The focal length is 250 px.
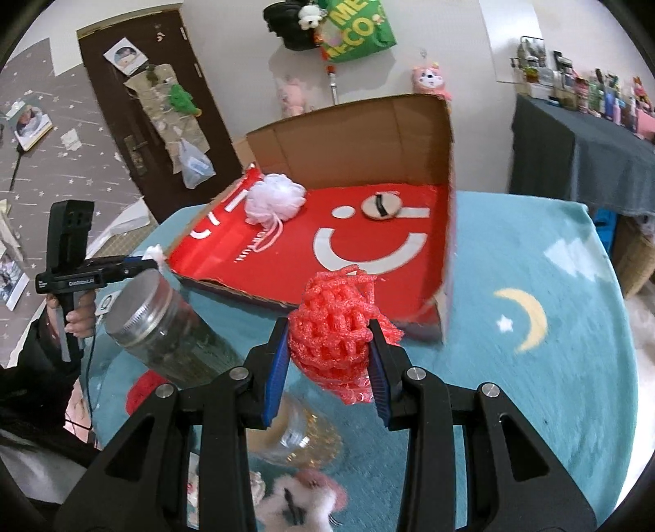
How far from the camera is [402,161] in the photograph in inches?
13.37

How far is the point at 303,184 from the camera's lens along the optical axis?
451mm

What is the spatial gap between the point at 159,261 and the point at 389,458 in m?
0.30

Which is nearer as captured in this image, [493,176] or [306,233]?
[306,233]

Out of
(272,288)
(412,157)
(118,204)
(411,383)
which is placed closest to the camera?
(411,383)

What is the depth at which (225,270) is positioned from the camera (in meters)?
0.34

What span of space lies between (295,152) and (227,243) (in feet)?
0.63

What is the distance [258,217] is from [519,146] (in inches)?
45.96

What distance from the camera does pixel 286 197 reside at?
35.3 centimetres

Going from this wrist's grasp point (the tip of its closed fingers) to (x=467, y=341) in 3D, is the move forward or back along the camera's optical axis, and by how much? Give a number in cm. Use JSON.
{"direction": "forward", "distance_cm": 4.1}

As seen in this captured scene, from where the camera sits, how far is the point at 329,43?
2.651 ft

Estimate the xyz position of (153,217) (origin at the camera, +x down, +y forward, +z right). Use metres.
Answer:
(-0.245, 1.186, -0.982)

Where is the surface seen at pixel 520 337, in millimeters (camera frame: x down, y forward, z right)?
(62, 152, 157)

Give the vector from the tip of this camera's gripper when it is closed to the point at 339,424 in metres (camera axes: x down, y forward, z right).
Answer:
(0.082, 0.026, 0.009)

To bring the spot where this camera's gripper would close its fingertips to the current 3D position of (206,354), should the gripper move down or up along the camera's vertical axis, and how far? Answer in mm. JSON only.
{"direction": "down", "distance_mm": 28}

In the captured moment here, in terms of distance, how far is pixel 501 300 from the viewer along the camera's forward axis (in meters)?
0.18

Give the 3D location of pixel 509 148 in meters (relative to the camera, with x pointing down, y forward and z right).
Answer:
(-0.561, 0.922, 0.920)

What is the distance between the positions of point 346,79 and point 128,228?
1.40m

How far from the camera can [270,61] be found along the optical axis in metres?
1.11

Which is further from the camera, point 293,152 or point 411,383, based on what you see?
point 293,152

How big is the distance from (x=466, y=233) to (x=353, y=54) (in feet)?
3.46

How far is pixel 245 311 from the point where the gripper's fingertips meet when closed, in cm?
17.1

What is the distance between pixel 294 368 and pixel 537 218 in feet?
1.09

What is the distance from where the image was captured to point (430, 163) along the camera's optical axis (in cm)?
32.1

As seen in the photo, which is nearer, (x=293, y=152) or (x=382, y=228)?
(x=382, y=228)

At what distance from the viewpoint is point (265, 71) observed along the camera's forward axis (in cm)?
117.2

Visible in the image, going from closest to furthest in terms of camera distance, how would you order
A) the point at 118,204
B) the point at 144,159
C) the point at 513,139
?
the point at 513,139 < the point at 118,204 < the point at 144,159
